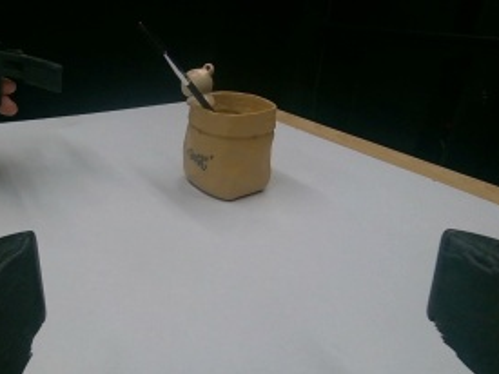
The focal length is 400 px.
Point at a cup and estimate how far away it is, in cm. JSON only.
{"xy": [229, 133], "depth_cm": 31.6}
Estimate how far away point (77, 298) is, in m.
0.231
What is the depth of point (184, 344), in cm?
20.4
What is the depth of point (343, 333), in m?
0.213
